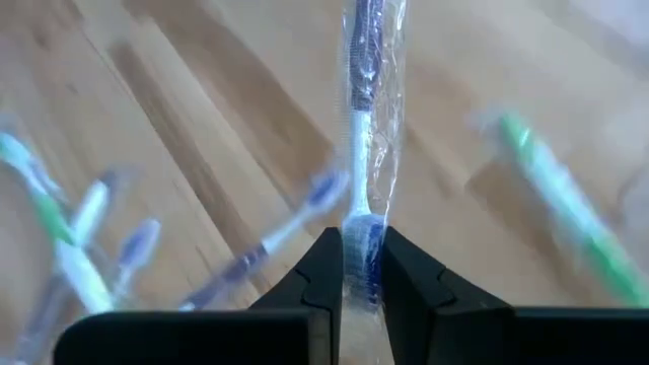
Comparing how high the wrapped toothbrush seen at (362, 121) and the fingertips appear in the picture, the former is higher.
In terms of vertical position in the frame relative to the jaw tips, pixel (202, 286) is further down.
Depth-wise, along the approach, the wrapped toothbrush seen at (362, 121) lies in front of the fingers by 1.6 centimeters.
